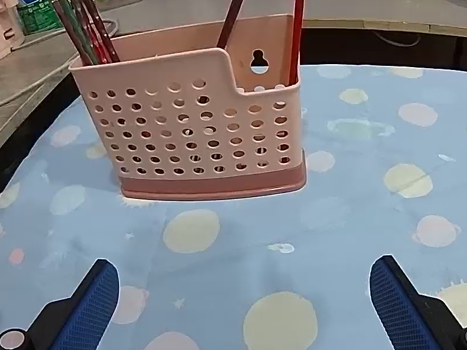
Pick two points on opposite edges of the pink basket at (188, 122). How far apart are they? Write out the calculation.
Physical span: about 15.9 cm
Edge pixels: (179, 26), (199, 199)
Apparent span = sqrt((199 - 179)^2 + (199 - 26)^2) = 174 px
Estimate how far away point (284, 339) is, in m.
0.232
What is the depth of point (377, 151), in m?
0.355
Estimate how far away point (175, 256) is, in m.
0.296
